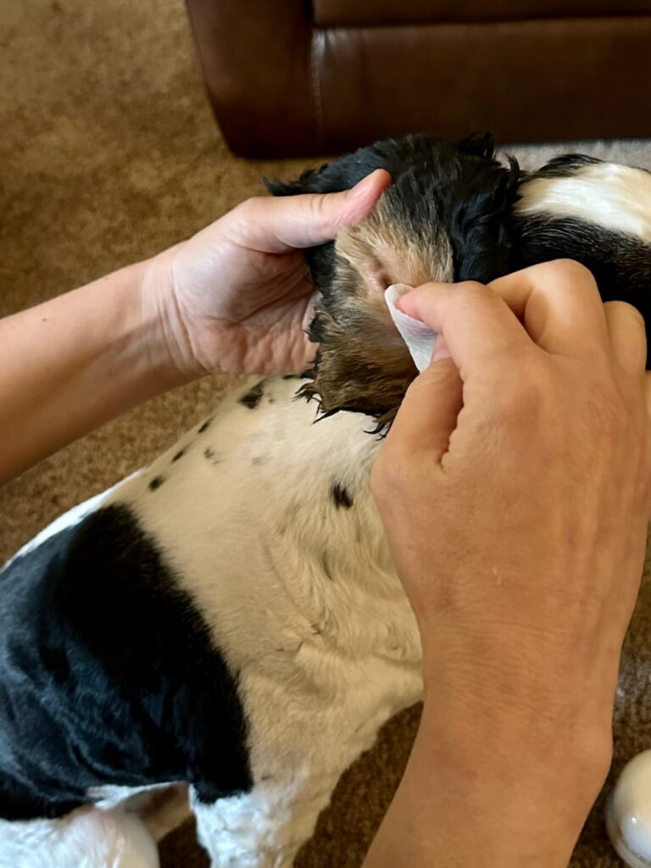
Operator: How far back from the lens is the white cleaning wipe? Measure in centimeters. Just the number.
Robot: 52.7
